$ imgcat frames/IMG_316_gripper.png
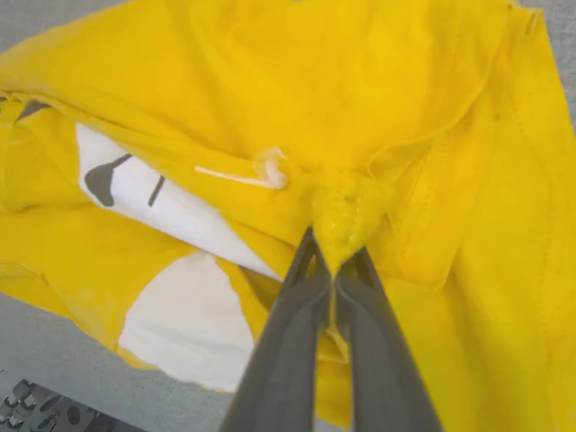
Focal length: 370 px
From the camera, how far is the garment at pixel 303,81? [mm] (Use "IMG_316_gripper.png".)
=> 122 millimetres
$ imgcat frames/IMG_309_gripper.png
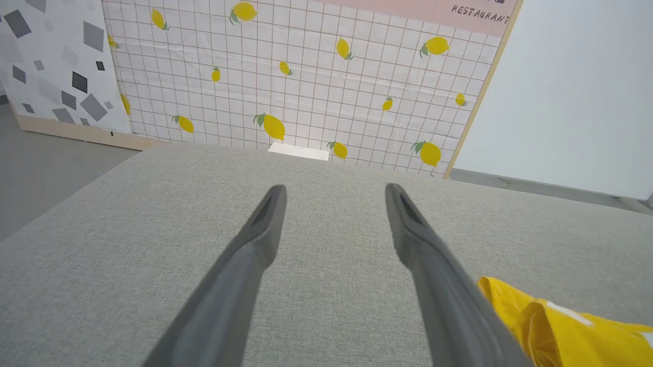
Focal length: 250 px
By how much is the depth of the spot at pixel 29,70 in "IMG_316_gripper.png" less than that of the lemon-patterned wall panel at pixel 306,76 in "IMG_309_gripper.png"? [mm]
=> 672 millimetres
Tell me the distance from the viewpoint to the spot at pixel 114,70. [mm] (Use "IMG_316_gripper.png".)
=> 144 millimetres
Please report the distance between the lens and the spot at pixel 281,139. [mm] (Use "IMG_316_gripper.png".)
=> 122 millimetres
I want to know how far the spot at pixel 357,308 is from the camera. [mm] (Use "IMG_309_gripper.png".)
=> 201 millimetres
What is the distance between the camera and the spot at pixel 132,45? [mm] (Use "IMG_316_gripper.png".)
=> 144 millimetres
